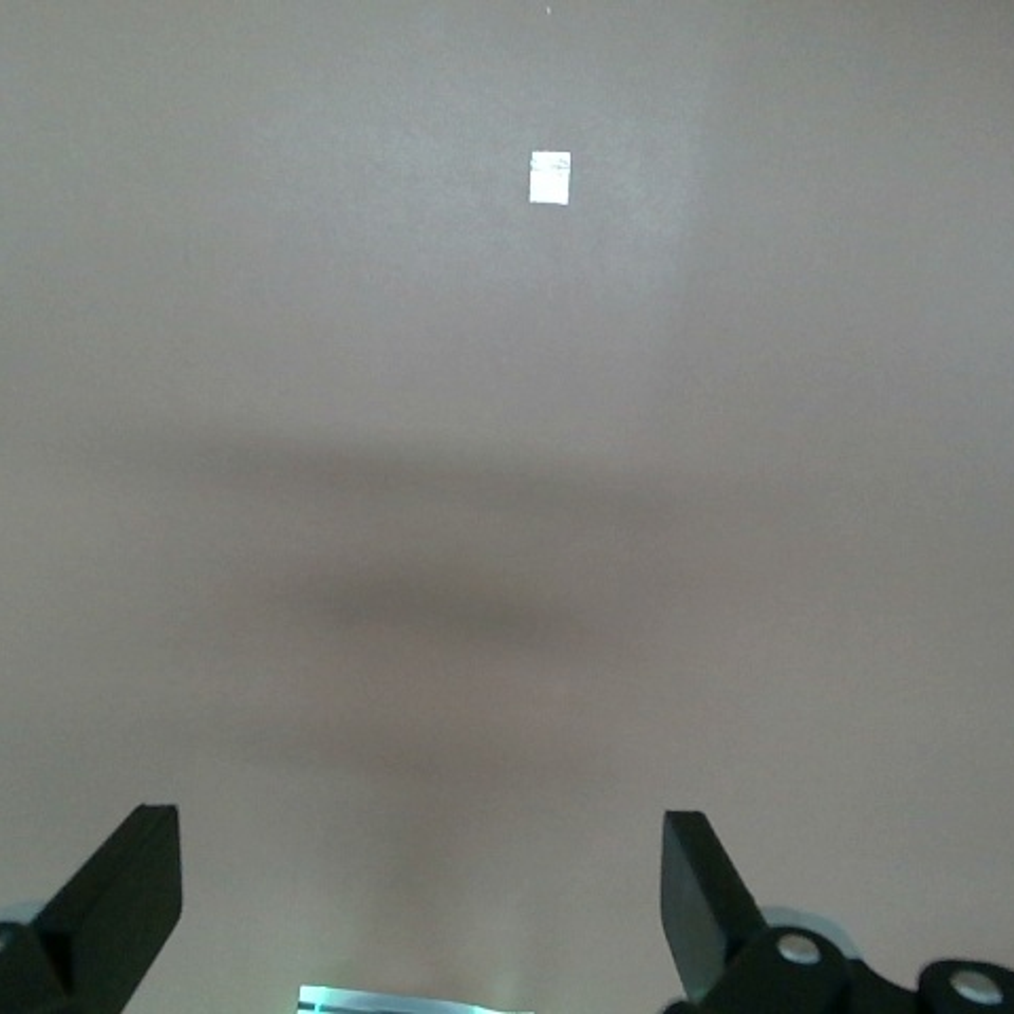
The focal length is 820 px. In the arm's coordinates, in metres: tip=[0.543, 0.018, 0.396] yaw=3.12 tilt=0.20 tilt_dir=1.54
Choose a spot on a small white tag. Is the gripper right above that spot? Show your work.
Small white tag: pixel (550, 167)
Spot straight below the gripper: (460, 439)
Offset right in the image ≈ 0.058 m
Offset up in the image ≈ 0.168 m
Image right, in the arm's axes = (cos(yaw), sin(yaw)) = (cos(3.12), sin(3.12)) = (-1.000, 0.022)
Image up, in the arm's axes = (-sin(yaw), cos(yaw)) = (-0.022, -1.000)
Move = offset right × image right + offset up × image up = 0.058 × (-1.000, 0.022) + 0.168 × (-0.022, -1.000) = (-0.062, -0.167) m
Target = tip + move = (0.543, 0.018) + (-0.062, -0.167) = (0.481, -0.149) m
Distance to move = √((-0.062)² + (-0.167)²) = 0.178 m
Lined up (within 0.02 m)? 0.178 ≥ 0.02, so no
